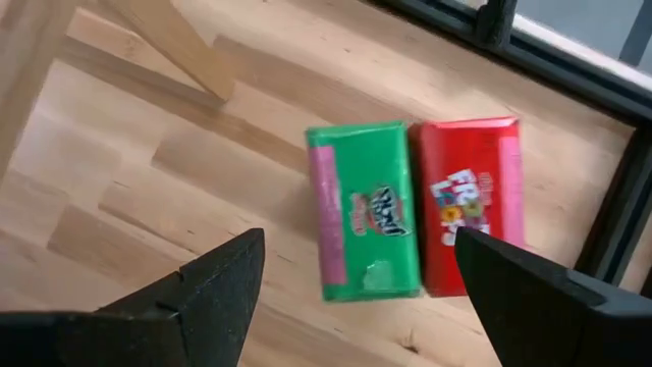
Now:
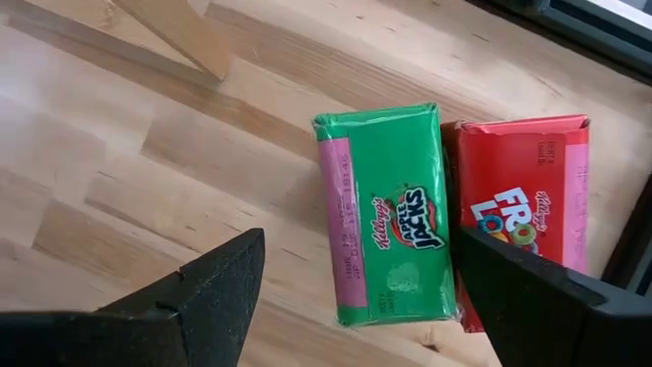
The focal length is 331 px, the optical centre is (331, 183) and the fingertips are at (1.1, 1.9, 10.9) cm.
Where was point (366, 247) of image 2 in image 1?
[345, 233]
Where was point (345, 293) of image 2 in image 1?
[329, 273]
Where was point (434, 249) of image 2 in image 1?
[400, 236]
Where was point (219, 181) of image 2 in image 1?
[220, 191]
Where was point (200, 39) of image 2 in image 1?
[209, 66]
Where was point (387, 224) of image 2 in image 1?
[363, 215]
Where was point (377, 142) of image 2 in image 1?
[356, 150]
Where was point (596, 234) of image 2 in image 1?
[563, 243]
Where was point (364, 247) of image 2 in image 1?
[344, 233]
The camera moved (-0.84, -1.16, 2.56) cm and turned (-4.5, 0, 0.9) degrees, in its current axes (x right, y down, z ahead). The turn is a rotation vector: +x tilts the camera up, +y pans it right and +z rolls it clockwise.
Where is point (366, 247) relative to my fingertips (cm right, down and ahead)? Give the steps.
Same point in image 1: (345, 233)
Lens distortion: small
Without the rotation = (345, 233) rotated by (4.5, 0, -0.9) degrees = (345, 206)
Shift in y = 206 − 247 = -41 px
Pixels from centre = 206 − 183 = 23 px
Depth = (focal length × move down − pixels from centre × move ahead) / shift = (331 × (-1.16) − 23 × 2.56) / (-41) = (-383.96 − 58.88) / (-41) = -442.84 / (-41) = 10.8 cm
Right of the camera = (x − centre x) × depth / focal length = (366 − 331) × 10.8 / 331 = 1.1 cm
Down from the camera = (y − centre y) × depth / focal length = (247 − 183) × 10.8 / 331 = 2.1 cm
Offset = (right, down, depth) − fingertips = (1.1, 2.1, 10.8) − (1.1, 1.9, 10.9) = (0.0, 0.2, -0.1) cm
Would closing now pinch that exact spot? yes
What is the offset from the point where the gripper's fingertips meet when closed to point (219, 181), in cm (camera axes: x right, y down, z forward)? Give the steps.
Same point in image 1: (220, 191)
Lens distortion: small, but the point shifts too little to triangulate reliably
Estimated depth ≈ 22.7 cm
Right of the camera = (x − centre x) × depth / focal length = (219 − 331) × 22.7 / 331 = -7.7 cm
Down from the camera = (y − centre y) × depth / focal length = (181 − 183) × 22.7 / 331 = -0.1 cm
Offset = (right, down, depth) − fingertips = (-7.7, -0.1, 22.7) − (1.1, 1.9, 10.9) = (-8.8, -2.0, 11.8) cm
Would closing now pinch that exact spot? no
